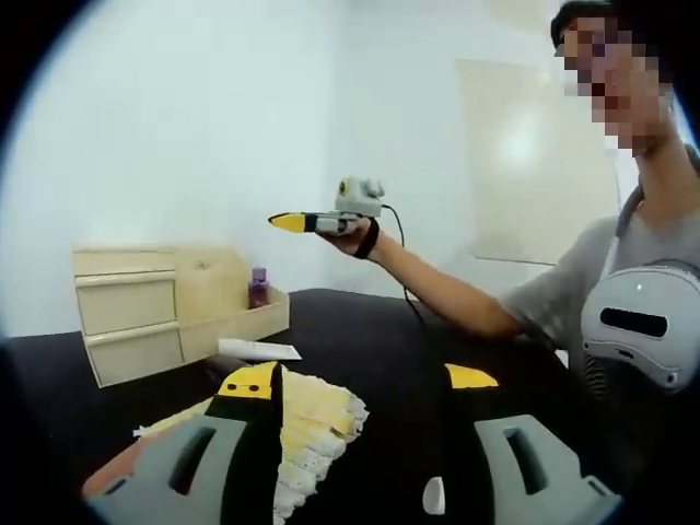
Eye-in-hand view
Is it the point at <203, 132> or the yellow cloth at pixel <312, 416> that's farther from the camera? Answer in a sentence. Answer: Of the pair the point at <203, 132> and the yellow cloth at pixel <312, 416>, the one farther out is the point at <203, 132>.
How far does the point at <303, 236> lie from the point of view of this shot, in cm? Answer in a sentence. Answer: The distance between the lens and the point at <303, 236> is 76.3 cm.
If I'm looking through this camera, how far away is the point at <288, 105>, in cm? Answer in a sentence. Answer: Along the camera's viewing axis, the point at <288, 105> is 60.8 cm out.
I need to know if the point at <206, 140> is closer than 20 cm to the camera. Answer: Nope
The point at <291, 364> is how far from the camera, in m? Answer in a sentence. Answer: Along the camera's viewing axis, the point at <291, 364> is 0.274 m out.
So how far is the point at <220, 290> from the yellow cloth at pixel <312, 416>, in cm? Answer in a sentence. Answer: The Euclidean distance from the point at <220, 290> to the yellow cloth at pixel <312, 416> measures 31.6 cm.
